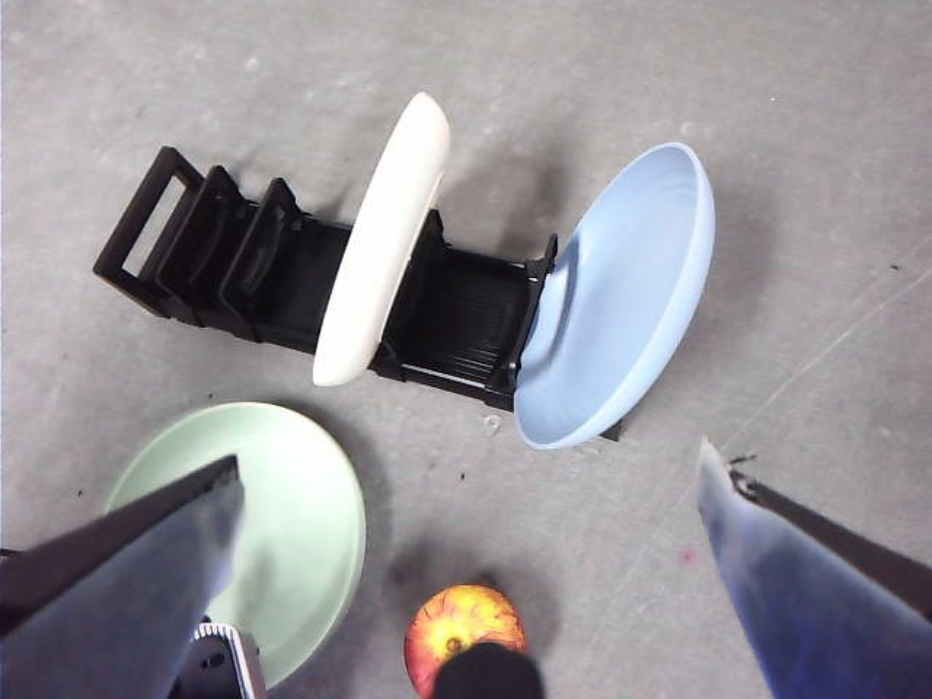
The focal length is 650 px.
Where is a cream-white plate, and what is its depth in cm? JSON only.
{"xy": [386, 241], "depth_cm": 34.1}
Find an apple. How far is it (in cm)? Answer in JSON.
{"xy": [459, 628], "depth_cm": 37.1}
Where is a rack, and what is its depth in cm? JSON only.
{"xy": [264, 262], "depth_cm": 53.1}
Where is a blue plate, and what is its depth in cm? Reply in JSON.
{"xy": [619, 291], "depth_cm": 43.0}
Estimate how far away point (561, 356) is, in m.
0.467
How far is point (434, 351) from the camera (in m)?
0.502
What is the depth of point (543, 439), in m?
0.384
